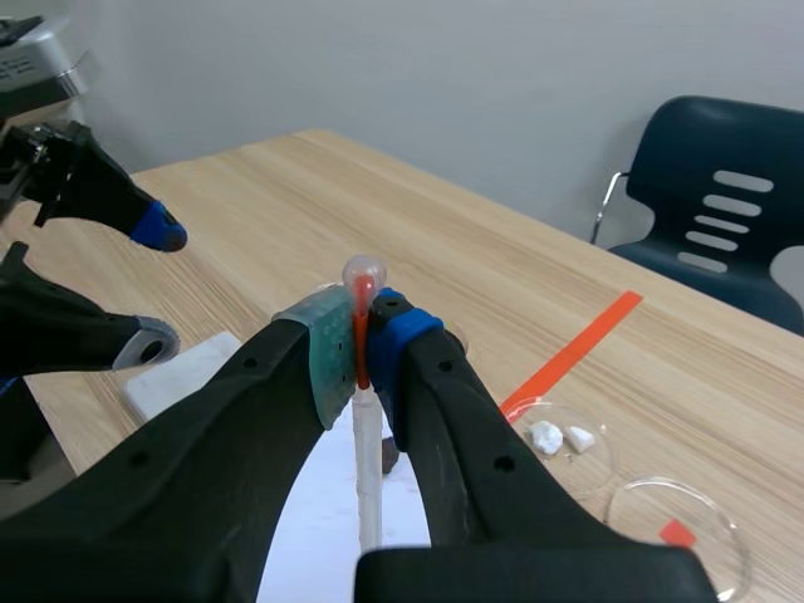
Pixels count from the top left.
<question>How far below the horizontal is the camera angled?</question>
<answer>approximately 38 deg</answer>
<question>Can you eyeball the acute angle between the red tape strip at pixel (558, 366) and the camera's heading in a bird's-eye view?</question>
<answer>approximately 44 deg</answer>
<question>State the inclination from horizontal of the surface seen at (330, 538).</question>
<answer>approximately 0 deg</answer>
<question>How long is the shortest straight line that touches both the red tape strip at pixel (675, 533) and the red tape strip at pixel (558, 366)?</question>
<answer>approximately 13.4 cm</answer>
